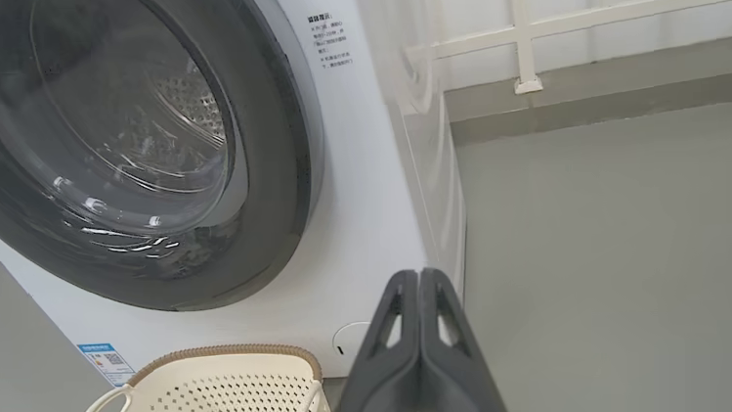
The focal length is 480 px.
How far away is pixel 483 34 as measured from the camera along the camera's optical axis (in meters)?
1.129

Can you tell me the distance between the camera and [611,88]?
1104mm

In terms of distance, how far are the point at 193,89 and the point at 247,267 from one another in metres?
0.190

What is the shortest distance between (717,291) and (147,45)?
2.482 ft

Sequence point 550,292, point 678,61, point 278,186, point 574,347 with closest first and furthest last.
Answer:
1. point 278,186
2. point 574,347
3. point 550,292
4. point 678,61

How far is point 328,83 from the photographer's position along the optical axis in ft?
1.411

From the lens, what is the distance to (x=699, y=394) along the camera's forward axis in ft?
1.654

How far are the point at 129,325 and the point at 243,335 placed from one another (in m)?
0.168

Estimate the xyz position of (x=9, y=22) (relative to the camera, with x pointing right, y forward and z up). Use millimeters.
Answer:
(-363, 501, 186)

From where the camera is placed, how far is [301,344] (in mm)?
638

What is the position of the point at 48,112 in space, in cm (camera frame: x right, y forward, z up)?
(-36.9, 57.6, 10.9)

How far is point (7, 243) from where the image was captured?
0.586m

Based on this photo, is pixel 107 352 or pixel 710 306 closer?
pixel 710 306

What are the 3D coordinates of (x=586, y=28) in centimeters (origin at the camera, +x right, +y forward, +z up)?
(52.1, 108.8, 41.8)

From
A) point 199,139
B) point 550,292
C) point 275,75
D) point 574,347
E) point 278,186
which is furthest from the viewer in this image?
point 550,292

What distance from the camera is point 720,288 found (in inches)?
24.12

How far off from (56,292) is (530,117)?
3.290 ft

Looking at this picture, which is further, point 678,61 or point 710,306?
point 678,61

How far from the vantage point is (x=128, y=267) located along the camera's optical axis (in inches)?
22.54

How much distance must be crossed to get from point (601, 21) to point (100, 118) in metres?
1.046

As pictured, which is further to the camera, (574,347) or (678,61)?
(678,61)

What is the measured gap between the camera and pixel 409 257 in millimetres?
521

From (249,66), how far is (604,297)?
57.2cm
